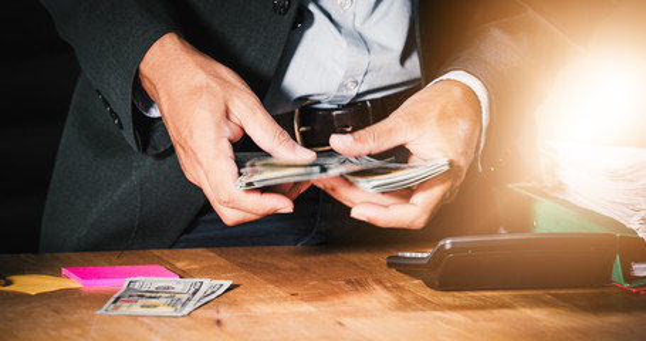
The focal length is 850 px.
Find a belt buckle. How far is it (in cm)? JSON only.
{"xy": [304, 130], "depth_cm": 97.3}
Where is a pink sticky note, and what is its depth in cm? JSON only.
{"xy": [114, 274], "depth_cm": 77.7}
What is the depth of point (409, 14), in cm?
99.6
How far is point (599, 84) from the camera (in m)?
1.282
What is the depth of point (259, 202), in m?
0.771
